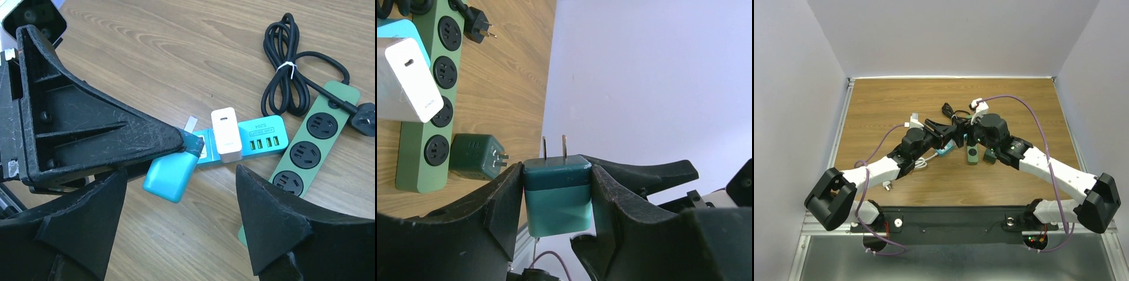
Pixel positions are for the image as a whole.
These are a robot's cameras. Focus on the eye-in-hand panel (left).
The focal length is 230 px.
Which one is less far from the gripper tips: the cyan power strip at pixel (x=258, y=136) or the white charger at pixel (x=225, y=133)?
The white charger.
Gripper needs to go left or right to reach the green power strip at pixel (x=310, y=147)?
Right.
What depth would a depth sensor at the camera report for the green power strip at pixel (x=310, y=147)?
29.3 cm.
